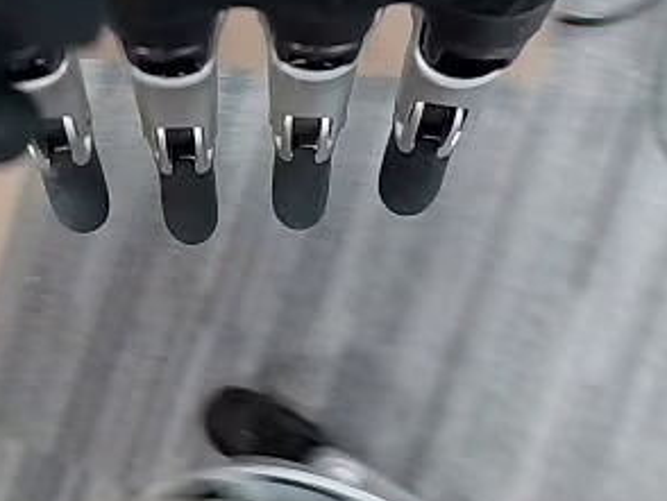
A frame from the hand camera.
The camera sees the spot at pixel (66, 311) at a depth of 61.1 centimeters.
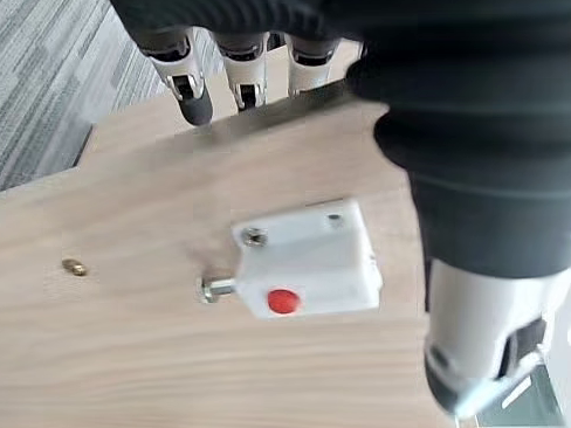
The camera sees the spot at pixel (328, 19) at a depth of 6.1 centimeters.
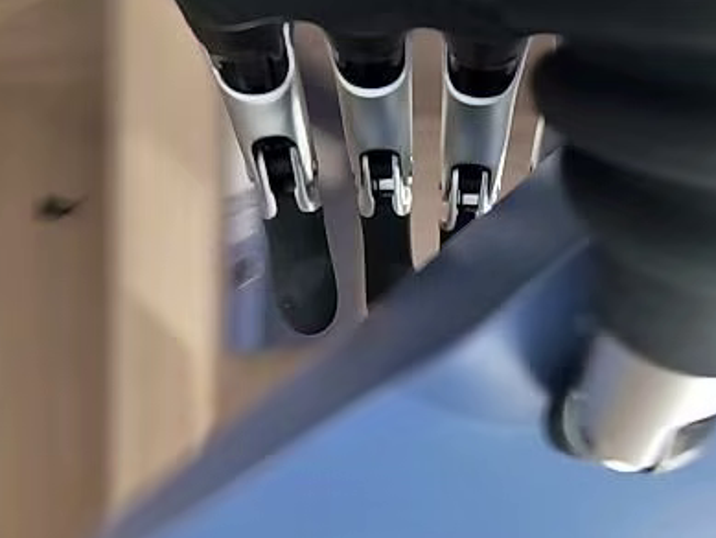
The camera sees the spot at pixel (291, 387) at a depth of 12.5 centimeters.
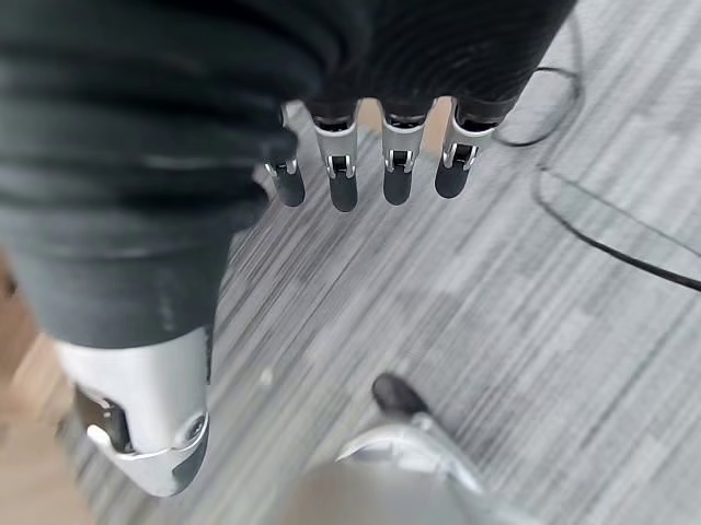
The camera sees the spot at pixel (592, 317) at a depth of 55.6 centimeters.
